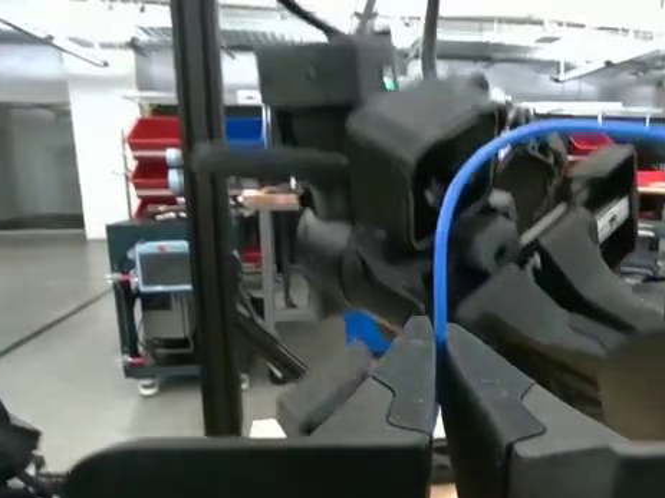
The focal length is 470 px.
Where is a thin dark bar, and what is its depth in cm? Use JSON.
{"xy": [197, 101], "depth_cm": 43.6}
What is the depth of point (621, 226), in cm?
21.3
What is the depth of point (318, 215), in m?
0.242
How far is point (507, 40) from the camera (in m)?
4.769
